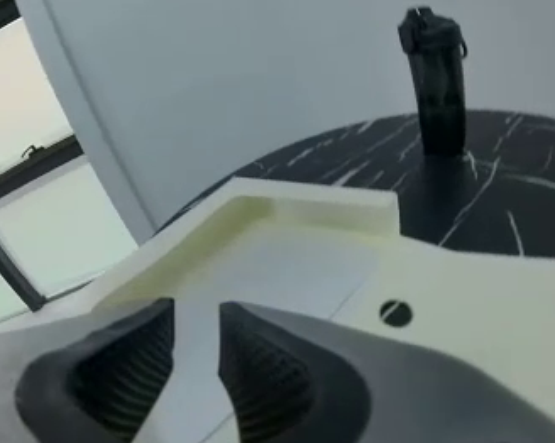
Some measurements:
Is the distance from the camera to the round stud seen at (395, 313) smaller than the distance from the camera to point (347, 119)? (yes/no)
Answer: yes
